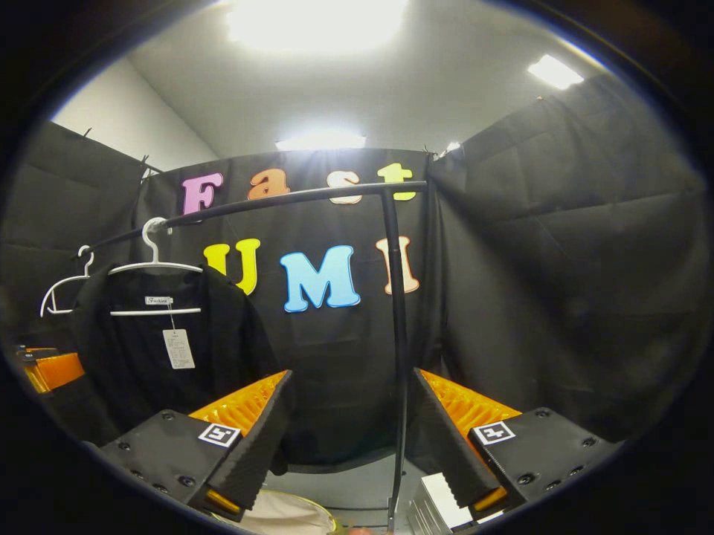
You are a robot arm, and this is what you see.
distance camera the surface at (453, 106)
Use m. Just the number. 1.910
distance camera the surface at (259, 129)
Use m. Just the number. 2.259
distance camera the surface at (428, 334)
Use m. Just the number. 1.038
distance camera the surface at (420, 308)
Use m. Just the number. 1.064
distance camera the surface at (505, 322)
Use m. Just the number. 0.726
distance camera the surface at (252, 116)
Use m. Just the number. 1.988
